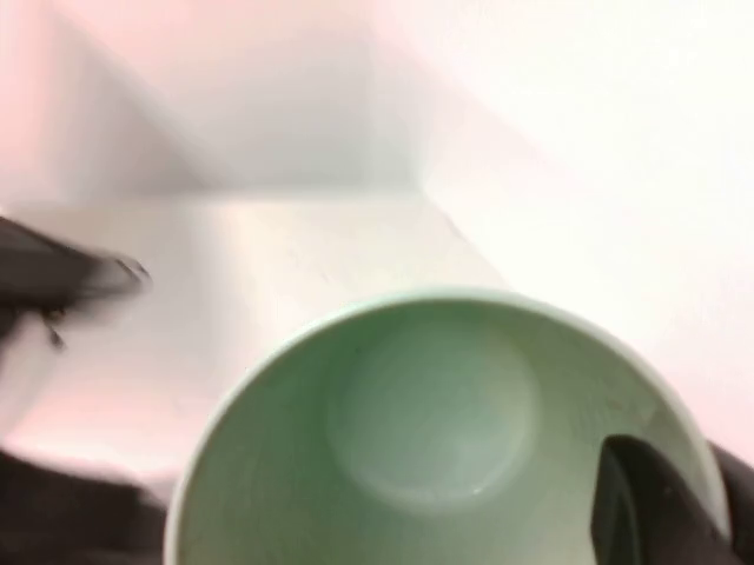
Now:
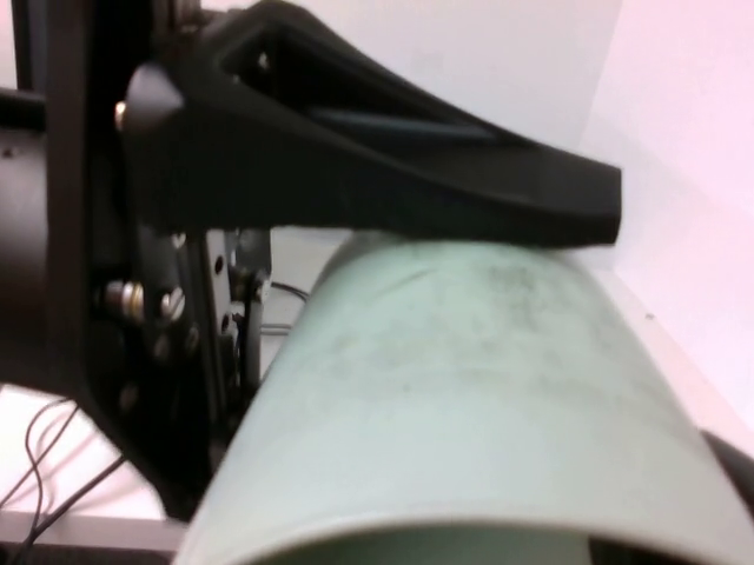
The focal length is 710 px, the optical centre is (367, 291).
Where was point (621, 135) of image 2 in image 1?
[379, 81]
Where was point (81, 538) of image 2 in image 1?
out of view
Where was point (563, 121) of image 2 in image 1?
[329, 73]
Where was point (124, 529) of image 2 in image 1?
out of view
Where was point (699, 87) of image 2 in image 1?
[427, 30]
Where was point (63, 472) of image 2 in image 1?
out of view
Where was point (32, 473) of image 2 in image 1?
out of view
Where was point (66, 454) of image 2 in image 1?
out of view
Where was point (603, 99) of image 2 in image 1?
[361, 48]
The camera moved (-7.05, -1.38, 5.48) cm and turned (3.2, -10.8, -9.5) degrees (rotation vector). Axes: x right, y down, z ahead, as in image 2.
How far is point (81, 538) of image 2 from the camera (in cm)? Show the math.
Match in image 1: out of view, so can't triangulate
Estimated depth ≈ 55.6 cm
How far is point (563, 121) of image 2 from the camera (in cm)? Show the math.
Match in image 1: (329, 73)
Lens distortion: small
Without the rotation = (329, 73) rotated by (-3.2, 10.8, 9.5) degrees = (496, 121)
Disparity in x = 496 - 563 = -67 px
Pixels from centre = 496 - 367 = 129 px
Depth = (focal length × move right - pixels from centre × move ahead) / disparity = (710 × (-7.05) - 129 × 5.48) / (-67) = (-5005.5 - 706.92) / (-67) = -5712.42 / (-67) = 85.3 cm
